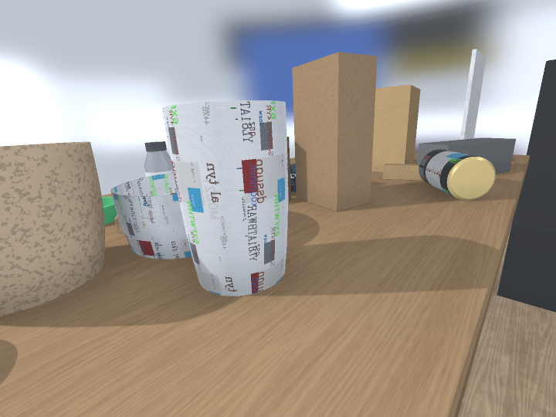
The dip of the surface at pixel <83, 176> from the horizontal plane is 89°.
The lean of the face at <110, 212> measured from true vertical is 0°.
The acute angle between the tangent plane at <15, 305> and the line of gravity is 15°.
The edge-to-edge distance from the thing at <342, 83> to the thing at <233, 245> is 15 centimetres.
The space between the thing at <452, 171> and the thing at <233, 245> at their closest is 30 centimetres.
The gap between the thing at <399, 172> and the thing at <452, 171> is 3 centimetres.
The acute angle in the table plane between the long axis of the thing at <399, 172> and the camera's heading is 63°.
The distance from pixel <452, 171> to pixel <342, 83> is 21 centimetres.
